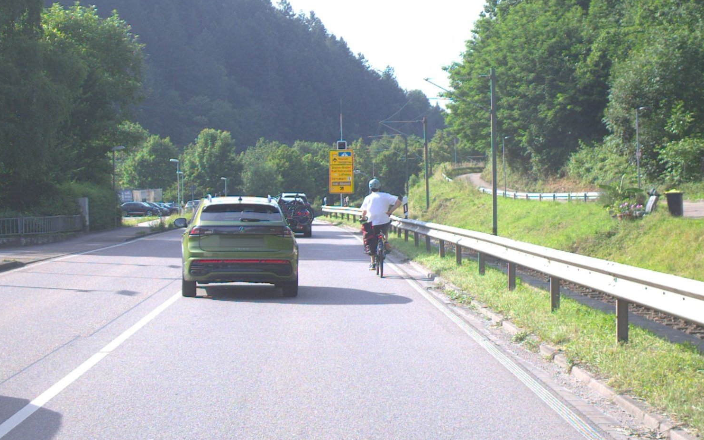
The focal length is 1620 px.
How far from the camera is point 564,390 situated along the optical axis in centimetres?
1278

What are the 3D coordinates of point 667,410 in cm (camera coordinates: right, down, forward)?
(210, 126, 1086)

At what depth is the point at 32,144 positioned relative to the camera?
164ft

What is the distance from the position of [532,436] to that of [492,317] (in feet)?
32.8

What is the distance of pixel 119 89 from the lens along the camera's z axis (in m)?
69.2

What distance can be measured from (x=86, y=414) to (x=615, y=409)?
12.3 ft

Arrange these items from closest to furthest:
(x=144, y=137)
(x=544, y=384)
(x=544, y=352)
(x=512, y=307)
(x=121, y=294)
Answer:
(x=544, y=384)
(x=544, y=352)
(x=512, y=307)
(x=121, y=294)
(x=144, y=137)

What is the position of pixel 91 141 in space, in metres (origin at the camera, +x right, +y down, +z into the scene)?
(-10.54, -3.15, 65.55)

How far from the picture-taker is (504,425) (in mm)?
10859

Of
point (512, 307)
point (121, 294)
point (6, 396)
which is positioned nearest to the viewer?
point (6, 396)

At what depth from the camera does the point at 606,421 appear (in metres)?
11.1

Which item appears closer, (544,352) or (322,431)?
(322,431)

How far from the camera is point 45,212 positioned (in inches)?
2057

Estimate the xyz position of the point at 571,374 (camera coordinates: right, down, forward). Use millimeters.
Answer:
(1896, 1323, 14011)

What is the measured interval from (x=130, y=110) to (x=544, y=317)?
55.3 metres

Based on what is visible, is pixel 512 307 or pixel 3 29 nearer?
pixel 512 307

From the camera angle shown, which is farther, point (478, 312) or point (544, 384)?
point (478, 312)

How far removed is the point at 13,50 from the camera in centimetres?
5139

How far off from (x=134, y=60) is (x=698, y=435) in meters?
63.9

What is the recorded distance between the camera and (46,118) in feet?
165

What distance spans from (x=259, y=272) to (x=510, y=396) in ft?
34.8

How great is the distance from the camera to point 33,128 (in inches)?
1959

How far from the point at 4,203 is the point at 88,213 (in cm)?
298
